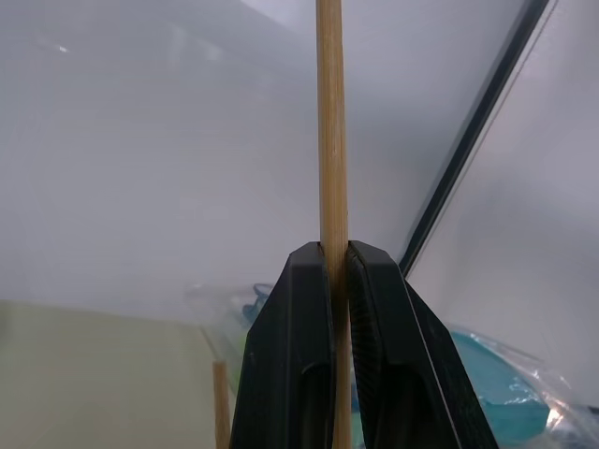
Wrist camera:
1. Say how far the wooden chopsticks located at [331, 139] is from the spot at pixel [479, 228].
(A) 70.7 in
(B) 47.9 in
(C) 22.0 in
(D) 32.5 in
D
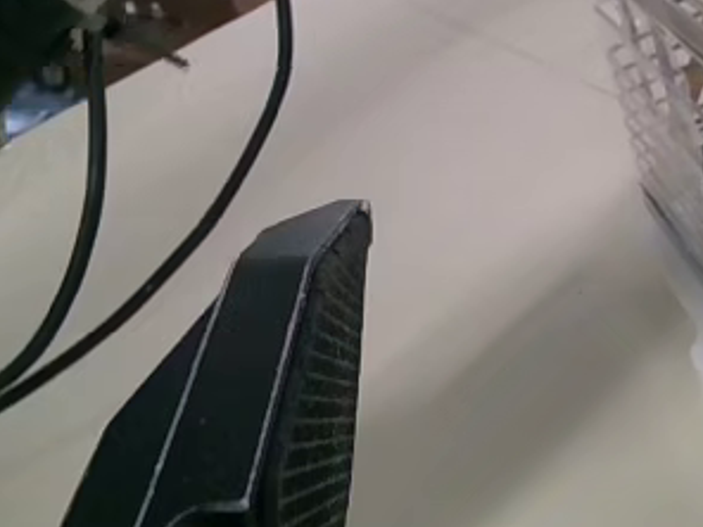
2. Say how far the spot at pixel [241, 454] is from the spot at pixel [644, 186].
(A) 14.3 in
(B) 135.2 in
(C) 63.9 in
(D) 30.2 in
A
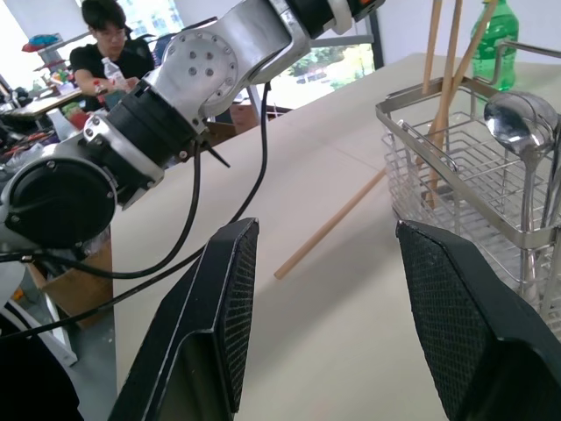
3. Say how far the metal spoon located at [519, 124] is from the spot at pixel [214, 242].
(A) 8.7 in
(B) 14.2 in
A
